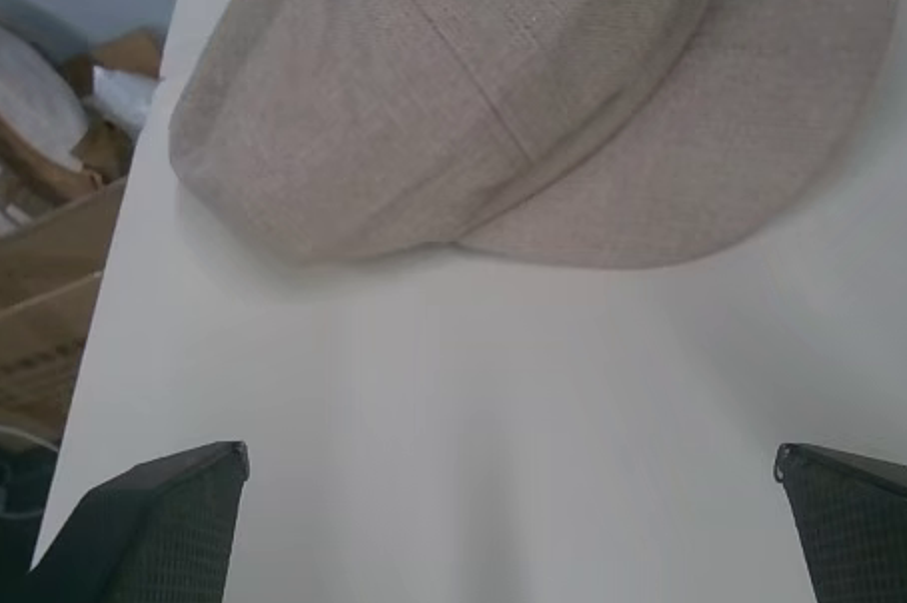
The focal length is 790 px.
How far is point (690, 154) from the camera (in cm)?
25.8
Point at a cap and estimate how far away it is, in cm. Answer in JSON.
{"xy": [498, 80], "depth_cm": 22.5}
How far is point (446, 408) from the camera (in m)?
0.248
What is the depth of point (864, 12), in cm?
25.9
